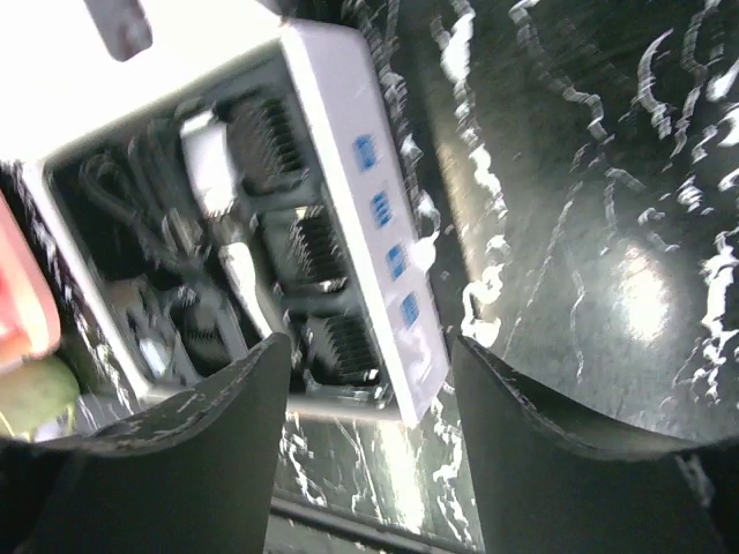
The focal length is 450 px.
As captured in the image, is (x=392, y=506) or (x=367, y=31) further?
(x=392, y=506)

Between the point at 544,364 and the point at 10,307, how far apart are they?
59.2 cm

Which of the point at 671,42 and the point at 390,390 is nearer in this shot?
the point at 671,42

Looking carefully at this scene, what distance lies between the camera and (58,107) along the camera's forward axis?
281mm

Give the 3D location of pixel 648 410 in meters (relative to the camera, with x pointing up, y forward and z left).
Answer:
(-0.071, 0.246, -0.151)

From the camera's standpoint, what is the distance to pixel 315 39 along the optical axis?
0.20 m

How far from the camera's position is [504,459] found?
8.9cm

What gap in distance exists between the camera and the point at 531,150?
221 mm

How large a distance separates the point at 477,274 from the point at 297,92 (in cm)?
13.7

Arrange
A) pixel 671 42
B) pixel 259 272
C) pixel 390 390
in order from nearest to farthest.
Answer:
1. pixel 671 42
2. pixel 390 390
3. pixel 259 272

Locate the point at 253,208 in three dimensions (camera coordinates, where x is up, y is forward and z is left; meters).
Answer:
(0.041, 0.254, 0.068)

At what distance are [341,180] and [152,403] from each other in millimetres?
301

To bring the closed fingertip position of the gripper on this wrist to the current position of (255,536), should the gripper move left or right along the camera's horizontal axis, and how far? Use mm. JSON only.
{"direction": "left", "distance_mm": 26}

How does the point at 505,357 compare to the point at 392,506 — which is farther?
the point at 392,506

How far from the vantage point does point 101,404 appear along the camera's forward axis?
23.26 inches

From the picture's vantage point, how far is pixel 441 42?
0.22 meters

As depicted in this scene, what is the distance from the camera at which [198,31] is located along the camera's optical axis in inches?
8.23

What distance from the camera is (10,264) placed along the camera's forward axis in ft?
1.59

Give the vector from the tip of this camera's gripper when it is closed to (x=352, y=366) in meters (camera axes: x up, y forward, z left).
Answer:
(-0.029, 0.112, 0.011)

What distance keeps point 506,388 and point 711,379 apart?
0.19 meters

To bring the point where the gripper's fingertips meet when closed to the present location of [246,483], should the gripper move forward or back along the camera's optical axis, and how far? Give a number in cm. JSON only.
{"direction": "back", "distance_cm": 5.2}

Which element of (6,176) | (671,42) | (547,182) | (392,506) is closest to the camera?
(671,42)

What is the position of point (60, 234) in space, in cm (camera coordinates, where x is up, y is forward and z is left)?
(3.7, 34.7, 24.3)

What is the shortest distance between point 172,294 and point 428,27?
244 millimetres

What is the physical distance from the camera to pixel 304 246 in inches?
9.61

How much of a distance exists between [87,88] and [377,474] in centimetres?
34.5

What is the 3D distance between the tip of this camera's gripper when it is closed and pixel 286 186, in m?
0.12
